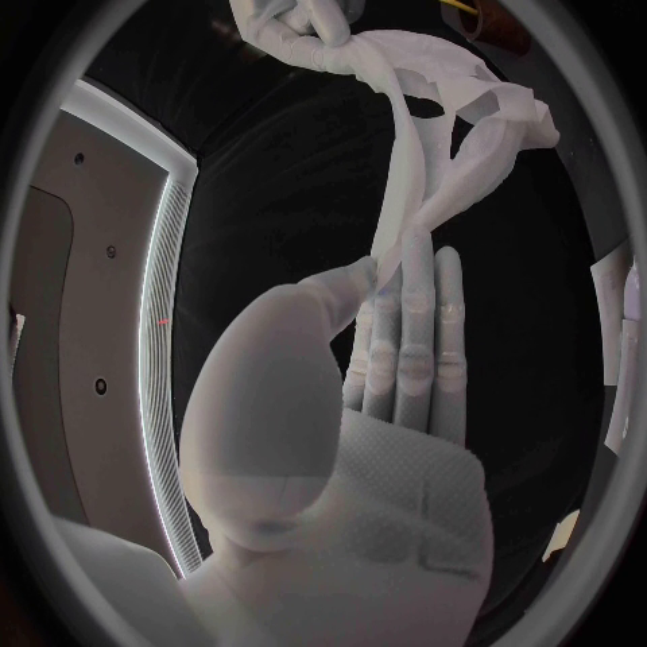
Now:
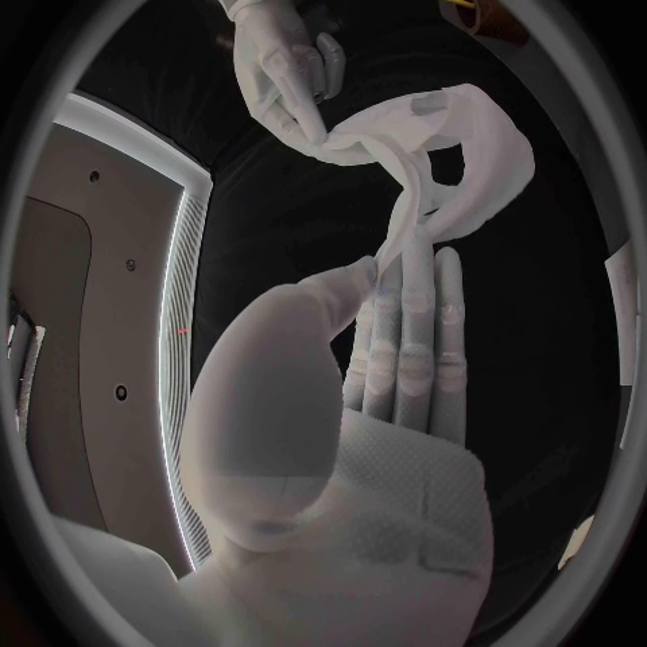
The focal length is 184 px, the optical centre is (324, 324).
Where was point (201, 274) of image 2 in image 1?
[183, 262]
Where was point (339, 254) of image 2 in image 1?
[325, 246]
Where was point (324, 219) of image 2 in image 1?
[311, 210]
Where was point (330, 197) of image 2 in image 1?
[319, 189]
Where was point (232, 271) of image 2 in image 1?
[215, 260]
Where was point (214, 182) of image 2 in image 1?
[200, 168]
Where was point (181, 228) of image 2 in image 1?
[164, 214]
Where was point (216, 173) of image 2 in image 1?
[202, 159]
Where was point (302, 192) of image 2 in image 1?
[290, 182]
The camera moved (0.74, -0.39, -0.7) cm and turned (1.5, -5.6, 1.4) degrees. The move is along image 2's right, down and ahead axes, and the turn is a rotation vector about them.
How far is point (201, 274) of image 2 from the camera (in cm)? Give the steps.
Same point in image 1: (183, 262)
Lens distortion: too large to triangulate
Depth ~ 114.0 cm
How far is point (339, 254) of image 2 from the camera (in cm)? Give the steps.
Same point in image 1: (325, 246)
Lens distortion: too large to triangulate
Depth ~ 57.6 cm
